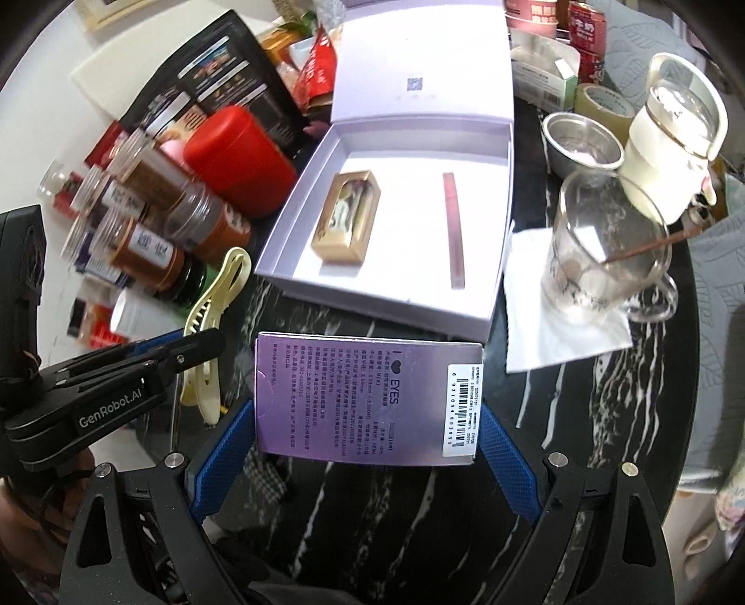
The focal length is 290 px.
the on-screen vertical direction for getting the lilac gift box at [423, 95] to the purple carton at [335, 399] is down
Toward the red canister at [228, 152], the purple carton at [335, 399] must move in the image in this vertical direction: up.
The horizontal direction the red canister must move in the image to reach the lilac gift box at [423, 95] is right.
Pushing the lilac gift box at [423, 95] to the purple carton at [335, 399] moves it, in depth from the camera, closer
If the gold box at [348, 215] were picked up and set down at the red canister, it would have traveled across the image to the left.
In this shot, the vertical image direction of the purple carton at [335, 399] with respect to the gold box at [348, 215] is down.
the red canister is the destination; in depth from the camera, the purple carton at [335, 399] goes farther
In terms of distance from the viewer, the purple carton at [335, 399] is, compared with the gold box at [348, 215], closer.
